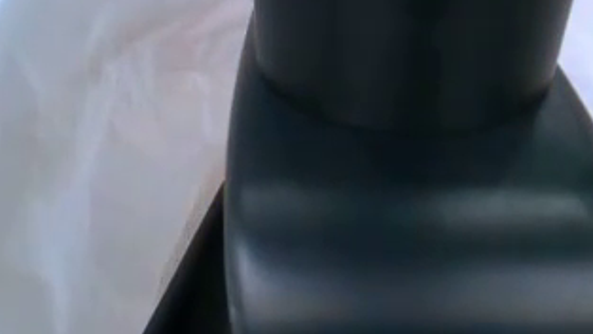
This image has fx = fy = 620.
The spot at (x=124, y=213) appears at a camera distance of 12.3 cm.
The range offset of the spot at (x=199, y=295) beyond the spot at (x=271, y=204) is 3.0 cm.
In camera coordinates, the spot at (x=340, y=97) has a depth of 6.2 cm.
For the spot at (x=359, y=150) versus the spot at (x=592, y=88), the deeper object is the spot at (x=592, y=88).
From the viewpoint of this photo, the spot at (x=328, y=76) is 6.2 cm away.
From the spot at (x=124, y=213) to the spot at (x=340, y=97) it is 7.3 cm.
